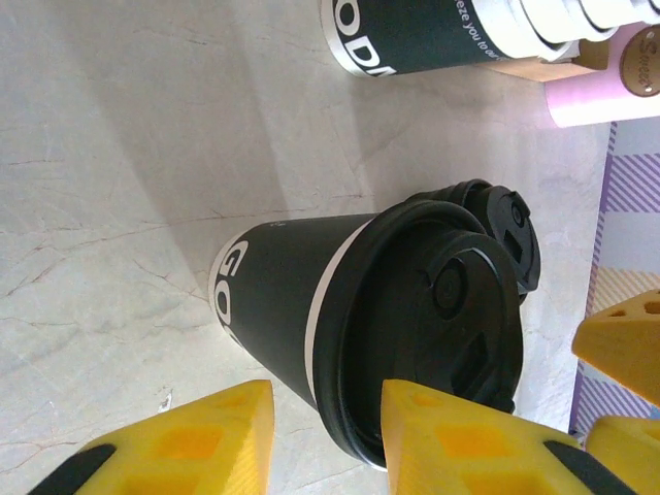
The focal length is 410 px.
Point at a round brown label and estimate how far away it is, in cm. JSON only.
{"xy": [640, 61], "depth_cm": 35.4}
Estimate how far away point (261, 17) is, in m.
0.20
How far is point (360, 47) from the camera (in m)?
0.21
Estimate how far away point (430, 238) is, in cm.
11.5
